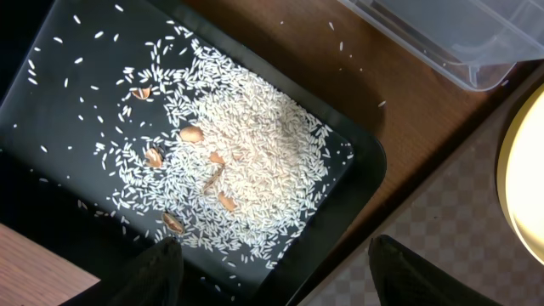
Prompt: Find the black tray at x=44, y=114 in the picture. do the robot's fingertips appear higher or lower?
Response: Lower.

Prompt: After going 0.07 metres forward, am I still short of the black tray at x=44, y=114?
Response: Yes.

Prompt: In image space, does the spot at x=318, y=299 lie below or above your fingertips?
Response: Below.

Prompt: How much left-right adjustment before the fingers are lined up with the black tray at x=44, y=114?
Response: Left 17.5 centimetres.

